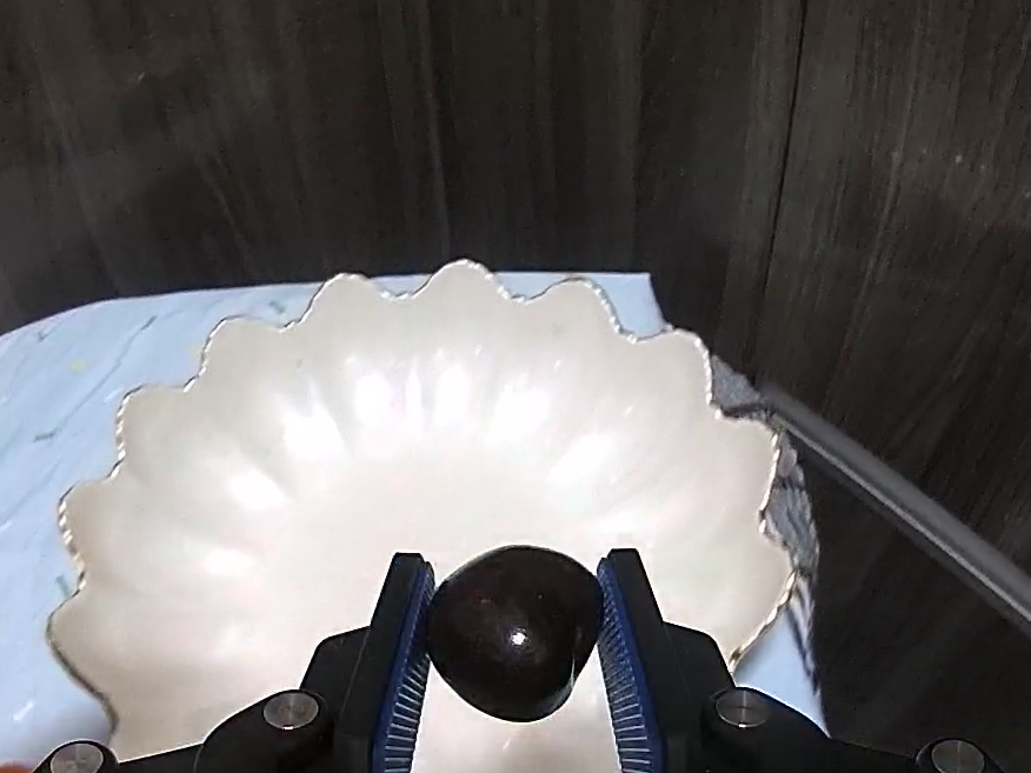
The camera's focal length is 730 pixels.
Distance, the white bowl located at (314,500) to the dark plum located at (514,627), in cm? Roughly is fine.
26 cm
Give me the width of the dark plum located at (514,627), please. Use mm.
25 mm
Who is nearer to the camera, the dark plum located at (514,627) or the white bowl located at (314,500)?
the dark plum
